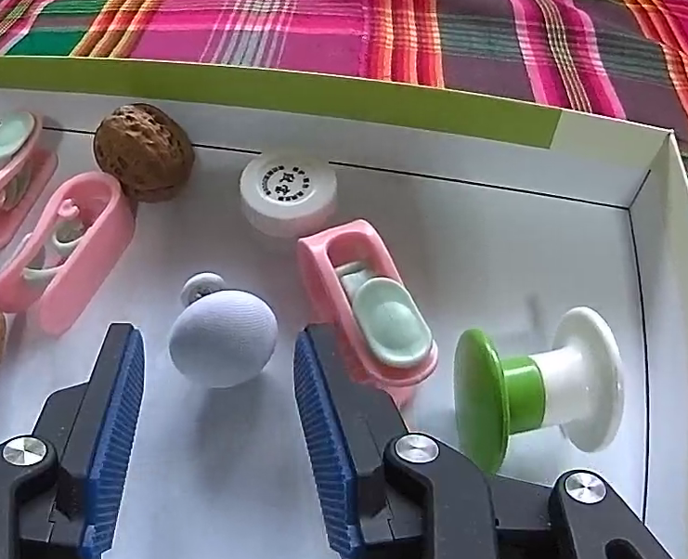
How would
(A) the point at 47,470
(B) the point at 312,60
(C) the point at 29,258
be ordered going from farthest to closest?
(B) the point at 312,60 > (C) the point at 29,258 > (A) the point at 47,470

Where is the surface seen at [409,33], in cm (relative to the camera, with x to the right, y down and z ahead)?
(3.1, -10.2, 22.6)

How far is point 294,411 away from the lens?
0.139 m

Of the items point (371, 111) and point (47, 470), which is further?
point (371, 111)

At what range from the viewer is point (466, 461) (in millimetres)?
85

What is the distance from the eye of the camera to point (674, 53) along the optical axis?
0.739 feet

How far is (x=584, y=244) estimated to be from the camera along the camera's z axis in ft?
0.550

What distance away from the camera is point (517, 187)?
6.95 inches

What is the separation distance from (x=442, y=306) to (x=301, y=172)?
0.054 metres

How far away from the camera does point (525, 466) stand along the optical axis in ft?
0.437

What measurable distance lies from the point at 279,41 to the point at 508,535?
0.663 ft

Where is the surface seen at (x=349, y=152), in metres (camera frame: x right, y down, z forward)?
(0.002, -0.039, 0.176)

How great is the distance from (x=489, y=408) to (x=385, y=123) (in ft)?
0.293

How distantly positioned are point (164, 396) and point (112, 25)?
181 millimetres

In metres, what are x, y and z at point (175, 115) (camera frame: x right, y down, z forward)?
(-0.054, -0.053, 0.173)

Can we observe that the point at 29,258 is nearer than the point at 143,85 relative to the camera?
Yes

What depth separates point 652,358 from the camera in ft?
0.475

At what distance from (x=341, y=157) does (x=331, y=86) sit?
2.7cm

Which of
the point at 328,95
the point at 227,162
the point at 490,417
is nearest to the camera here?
the point at 490,417

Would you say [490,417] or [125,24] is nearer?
[490,417]

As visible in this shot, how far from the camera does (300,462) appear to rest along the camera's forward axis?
0.435 feet

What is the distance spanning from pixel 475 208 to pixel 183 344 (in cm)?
9.8

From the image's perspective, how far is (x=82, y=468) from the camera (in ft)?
0.242
